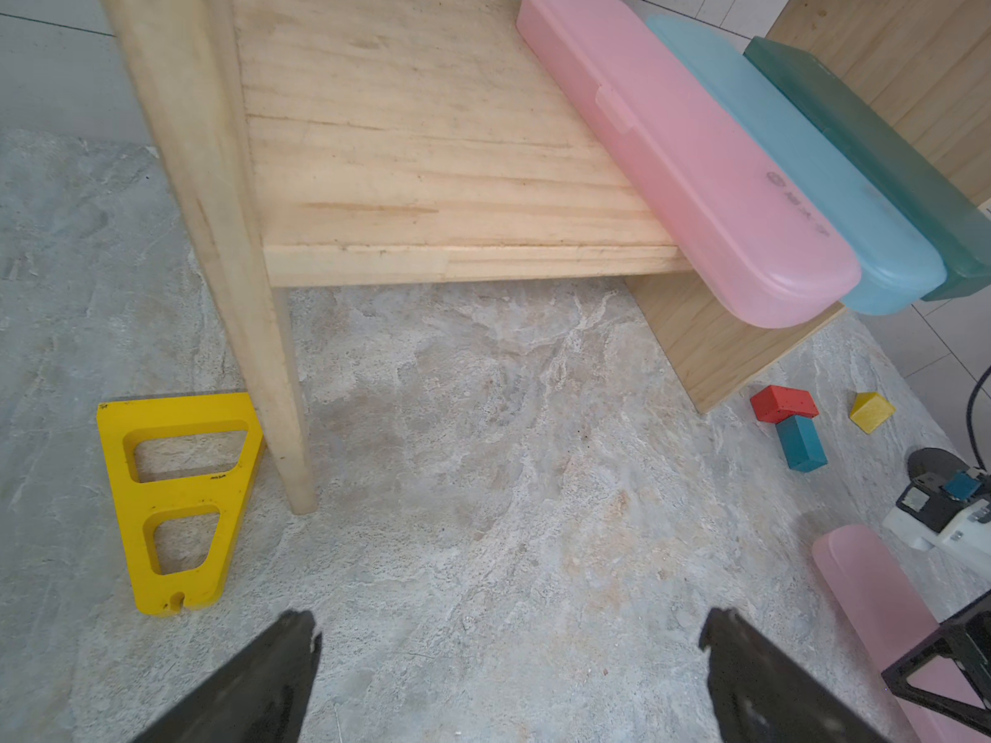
If you measured the yellow block at column 134, row 421 with a tape, what would you get along its longest side?
A) 12.5 cm
B) 6.6 cm
A) 12.5 cm
